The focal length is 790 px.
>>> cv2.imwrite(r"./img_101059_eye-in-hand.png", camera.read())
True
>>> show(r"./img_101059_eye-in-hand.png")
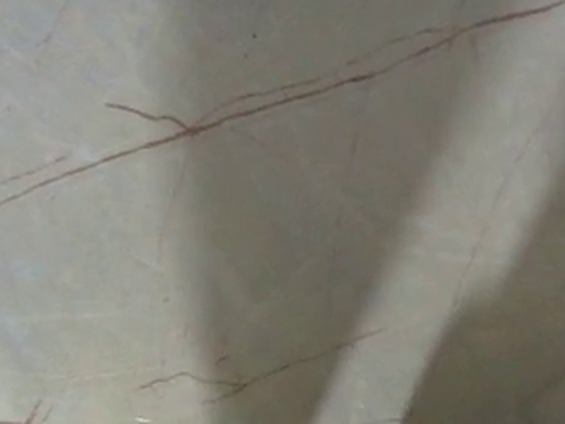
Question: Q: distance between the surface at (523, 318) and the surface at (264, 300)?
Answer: about 28 mm

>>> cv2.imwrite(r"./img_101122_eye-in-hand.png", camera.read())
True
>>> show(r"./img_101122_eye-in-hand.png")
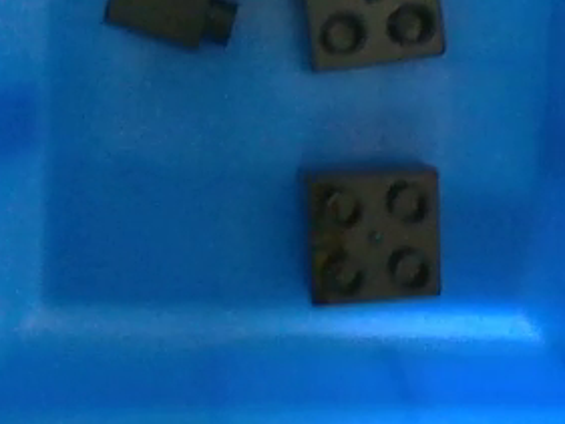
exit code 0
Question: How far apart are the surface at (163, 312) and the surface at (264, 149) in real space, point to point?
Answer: about 48 mm

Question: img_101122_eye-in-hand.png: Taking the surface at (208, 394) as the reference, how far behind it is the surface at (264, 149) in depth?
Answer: about 37 mm

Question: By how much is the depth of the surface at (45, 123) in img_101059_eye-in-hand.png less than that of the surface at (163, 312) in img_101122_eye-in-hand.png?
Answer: 126 mm

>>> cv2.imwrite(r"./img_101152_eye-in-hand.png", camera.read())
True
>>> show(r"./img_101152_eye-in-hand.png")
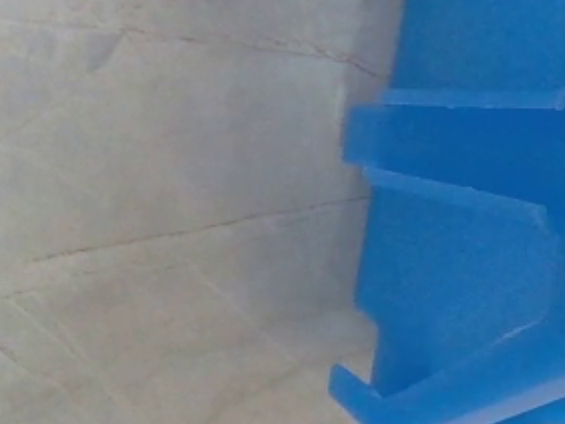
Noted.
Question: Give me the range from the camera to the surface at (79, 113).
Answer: about 196 mm

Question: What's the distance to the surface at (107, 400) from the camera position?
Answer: about 207 mm

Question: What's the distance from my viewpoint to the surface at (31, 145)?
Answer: about 194 mm

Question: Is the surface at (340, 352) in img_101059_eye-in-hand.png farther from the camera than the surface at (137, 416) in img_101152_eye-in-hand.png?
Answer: no

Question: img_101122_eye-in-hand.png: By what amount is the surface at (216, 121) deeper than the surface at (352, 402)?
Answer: about 36 mm

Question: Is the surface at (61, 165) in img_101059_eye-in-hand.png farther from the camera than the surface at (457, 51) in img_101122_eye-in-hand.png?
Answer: no

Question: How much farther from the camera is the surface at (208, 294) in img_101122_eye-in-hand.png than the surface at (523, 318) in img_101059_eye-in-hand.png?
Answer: 124 mm

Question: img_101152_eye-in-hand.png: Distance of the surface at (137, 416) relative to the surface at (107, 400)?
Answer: about 9 mm

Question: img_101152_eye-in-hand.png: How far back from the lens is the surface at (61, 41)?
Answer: about 193 mm

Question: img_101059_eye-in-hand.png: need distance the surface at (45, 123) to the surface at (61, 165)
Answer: about 4 mm

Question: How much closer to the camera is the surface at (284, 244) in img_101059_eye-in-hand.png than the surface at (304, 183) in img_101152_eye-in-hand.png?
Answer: 134 mm

